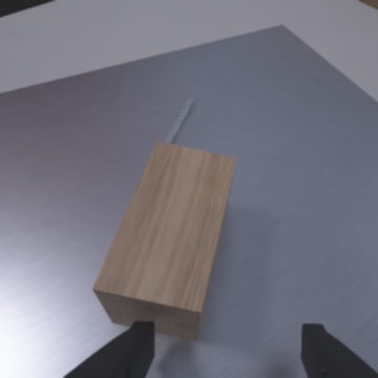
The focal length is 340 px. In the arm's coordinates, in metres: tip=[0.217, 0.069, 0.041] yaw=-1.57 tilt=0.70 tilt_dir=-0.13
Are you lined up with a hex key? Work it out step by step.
Hex key: pixel (180, 121)
Spot straight below the gripper: (223, 351)
Error right in the image ≈ -0.042 m
Error up in the image ≈ 0.175 m
Image right, in the arm's axes = (cos(yaw), sin(yaw)) = (cos(-1.57), sin(-1.57)) = (0.001, -1.000)
Image up, in the arm's axes = (-sin(yaw), cos(yaw)) = (1.000, 0.001)
Move = error right × image right + error up × image up = -0.042 × (0.001, -1.000) + 0.175 × (1.000, 0.001) = (0.175, 0.042) m
Target = tip + move = (0.217, 0.069) + (0.175, 0.042) = (0.392, 0.111) m
Length of the move = √(0.175² + 0.042²) = 0.180 m
Lined up (within 0.02 m)? 0.180 ≥ 0.02, so no
